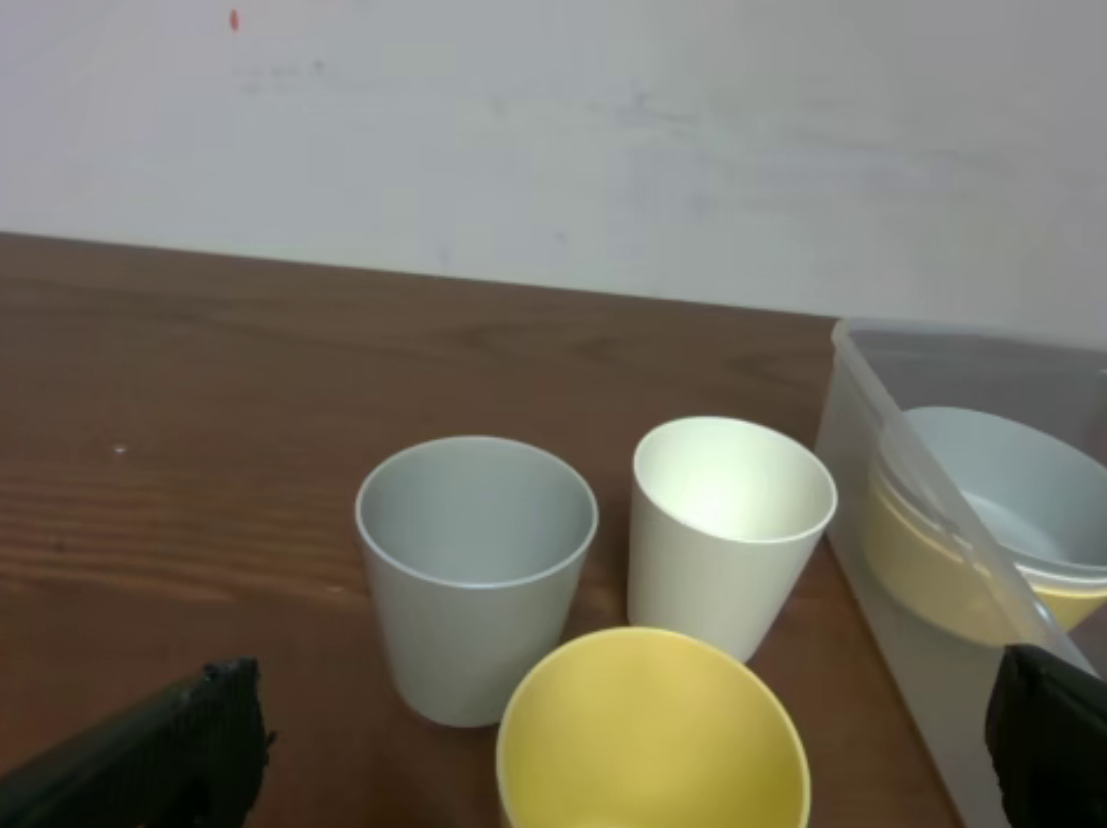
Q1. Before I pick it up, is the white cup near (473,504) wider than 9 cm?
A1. no

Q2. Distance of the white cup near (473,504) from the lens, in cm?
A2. 28.7 cm

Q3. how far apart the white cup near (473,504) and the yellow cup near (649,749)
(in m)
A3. 0.111 m

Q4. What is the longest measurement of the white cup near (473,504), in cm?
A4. 9.9 cm

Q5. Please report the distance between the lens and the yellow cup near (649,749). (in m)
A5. 0.226 m

